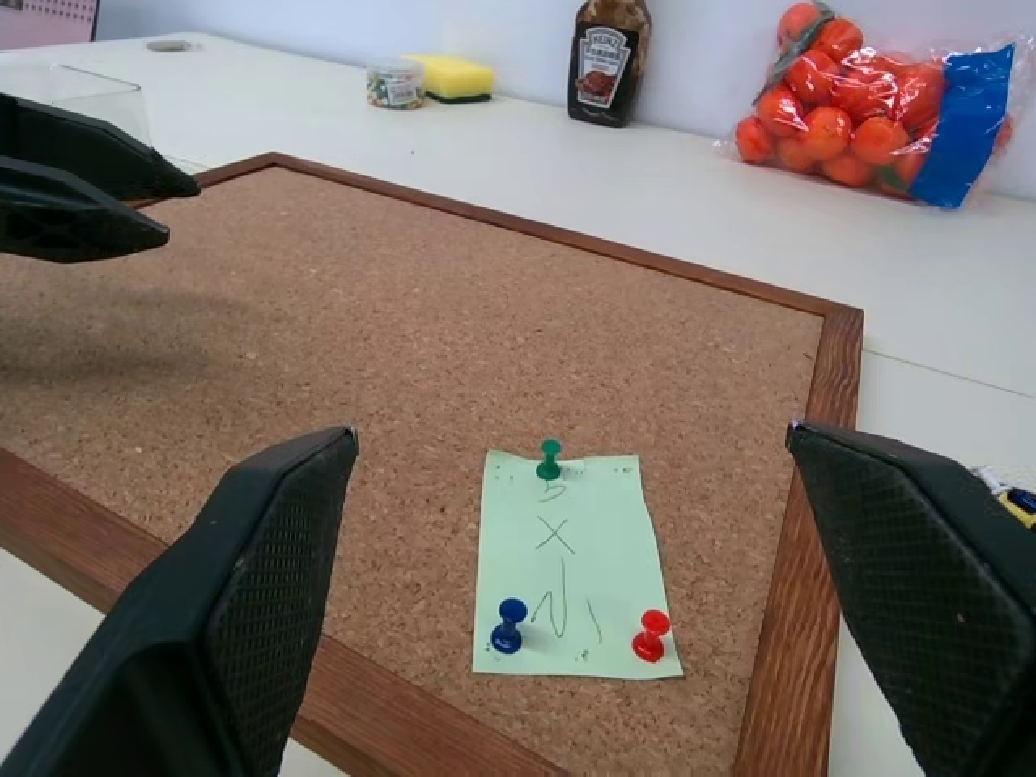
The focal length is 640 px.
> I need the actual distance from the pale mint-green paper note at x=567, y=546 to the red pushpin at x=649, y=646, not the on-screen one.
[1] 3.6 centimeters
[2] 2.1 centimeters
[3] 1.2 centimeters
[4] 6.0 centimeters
[1]
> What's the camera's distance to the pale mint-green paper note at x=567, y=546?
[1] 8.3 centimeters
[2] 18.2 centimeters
[2]
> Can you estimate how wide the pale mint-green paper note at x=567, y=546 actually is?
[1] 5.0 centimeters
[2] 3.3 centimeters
[1]
